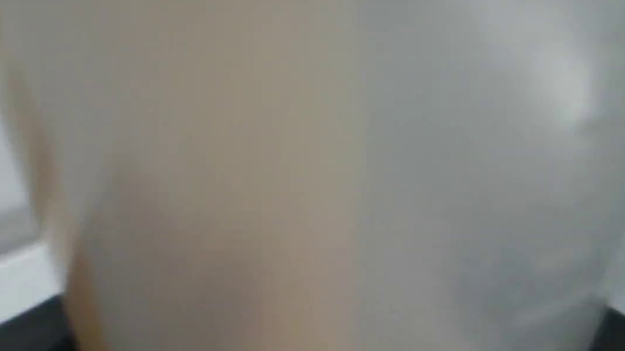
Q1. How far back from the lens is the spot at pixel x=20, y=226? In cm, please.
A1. 26.6 cm

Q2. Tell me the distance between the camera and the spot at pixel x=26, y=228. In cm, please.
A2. 26.9 cm

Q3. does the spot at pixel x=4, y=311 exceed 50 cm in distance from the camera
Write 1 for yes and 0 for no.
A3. 0

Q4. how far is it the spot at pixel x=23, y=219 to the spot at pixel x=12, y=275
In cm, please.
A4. 2.9 cm

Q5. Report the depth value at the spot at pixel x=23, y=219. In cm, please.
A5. 26.6 cm

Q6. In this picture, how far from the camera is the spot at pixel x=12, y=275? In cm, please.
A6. 27.0 cm

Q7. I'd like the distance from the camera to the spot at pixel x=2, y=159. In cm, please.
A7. 24.6 cm

